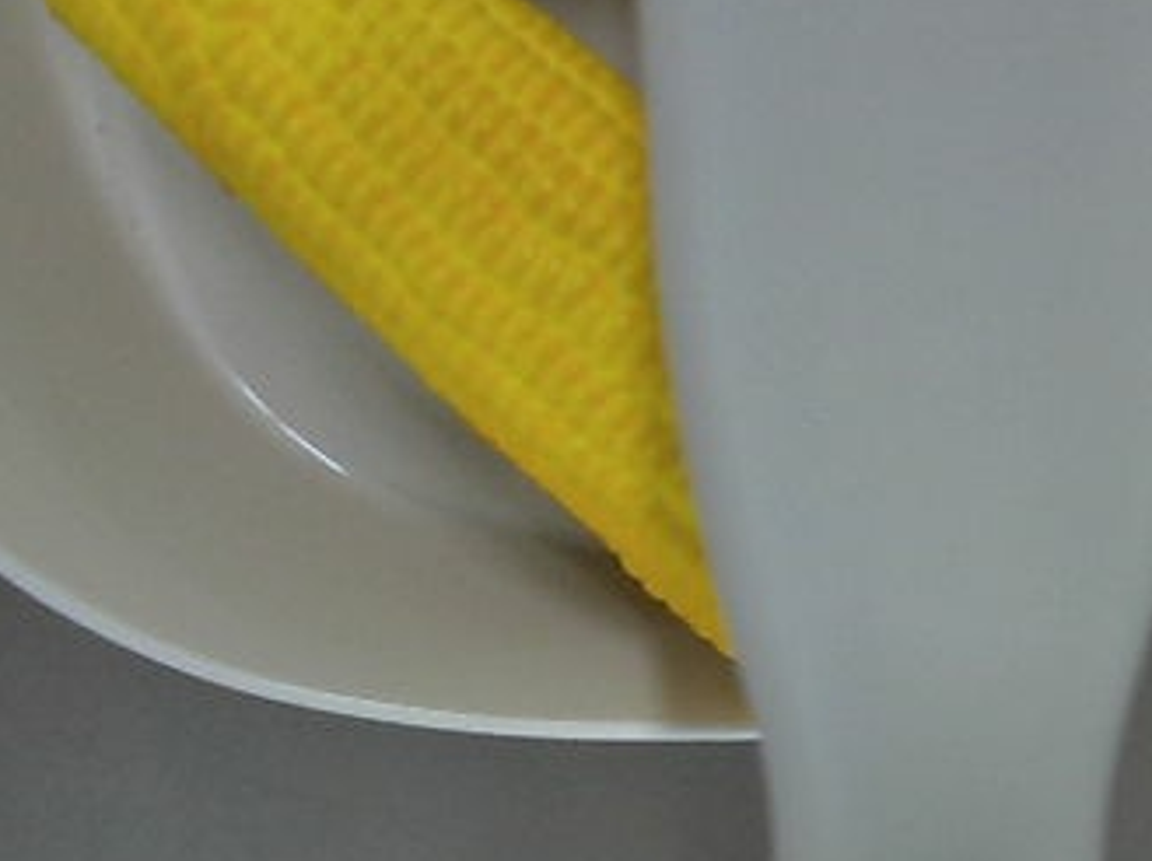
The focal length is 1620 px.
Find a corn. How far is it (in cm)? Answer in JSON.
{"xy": [435, 145], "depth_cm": 20.8}
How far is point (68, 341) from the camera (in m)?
0.247
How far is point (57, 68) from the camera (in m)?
0.254
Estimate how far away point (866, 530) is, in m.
0.120
